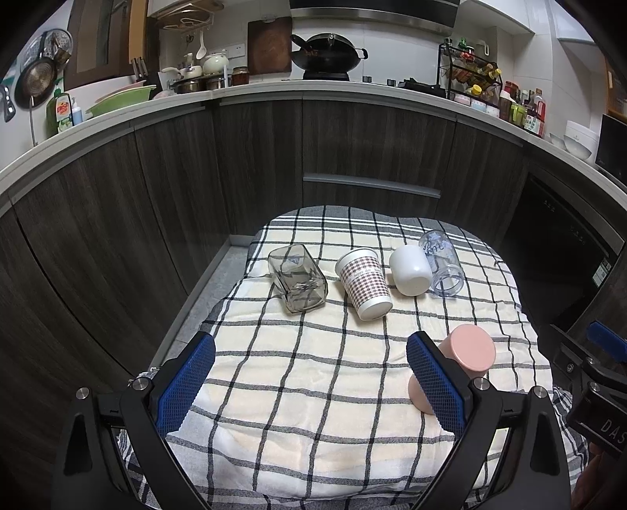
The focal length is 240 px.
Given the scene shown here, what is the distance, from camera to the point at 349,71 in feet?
3.356

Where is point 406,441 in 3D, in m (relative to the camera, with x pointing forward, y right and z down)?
(0.203, 0.108, 0.198)

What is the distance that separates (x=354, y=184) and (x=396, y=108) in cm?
35.5

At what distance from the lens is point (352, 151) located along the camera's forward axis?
84.0cm

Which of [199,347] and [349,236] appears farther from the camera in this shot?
[349,236]

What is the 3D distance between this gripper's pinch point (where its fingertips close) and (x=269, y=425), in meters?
0.175

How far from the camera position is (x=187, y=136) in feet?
2.245

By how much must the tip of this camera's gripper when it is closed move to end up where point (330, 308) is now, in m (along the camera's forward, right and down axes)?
(0.230, 0.030, 0.029)

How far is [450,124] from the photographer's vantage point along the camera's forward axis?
68.0 cm

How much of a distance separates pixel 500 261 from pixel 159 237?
971 mm

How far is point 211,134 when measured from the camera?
2.723 feet

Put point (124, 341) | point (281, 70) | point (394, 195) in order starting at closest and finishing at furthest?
point (124, 341) → point (394, 195) → point (281, 70)

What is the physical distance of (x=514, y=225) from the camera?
801mm

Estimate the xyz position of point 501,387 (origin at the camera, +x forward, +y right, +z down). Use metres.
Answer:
(0.234, 0.276, 0.176)

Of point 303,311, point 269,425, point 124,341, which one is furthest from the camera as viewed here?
point 124,341

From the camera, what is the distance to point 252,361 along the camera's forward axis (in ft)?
0.945

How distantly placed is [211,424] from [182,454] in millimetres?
55

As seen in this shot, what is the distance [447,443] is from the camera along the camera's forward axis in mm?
192

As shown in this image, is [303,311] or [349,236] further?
[349,236]

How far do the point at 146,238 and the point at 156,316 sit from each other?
0.860 ft

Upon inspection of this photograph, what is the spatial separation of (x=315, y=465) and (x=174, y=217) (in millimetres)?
807

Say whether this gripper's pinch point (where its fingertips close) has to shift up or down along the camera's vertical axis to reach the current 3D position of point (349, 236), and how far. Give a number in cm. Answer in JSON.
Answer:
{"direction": "up", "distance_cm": 9.9}

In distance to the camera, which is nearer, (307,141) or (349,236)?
(349,236)

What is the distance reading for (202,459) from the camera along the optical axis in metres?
0.176

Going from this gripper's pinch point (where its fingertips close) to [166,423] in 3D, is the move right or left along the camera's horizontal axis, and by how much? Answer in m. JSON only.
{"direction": "left", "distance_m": 0.047}

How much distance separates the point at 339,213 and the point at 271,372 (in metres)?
0.421

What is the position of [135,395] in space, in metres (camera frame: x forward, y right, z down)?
(0.056, -0.059, 0.043)
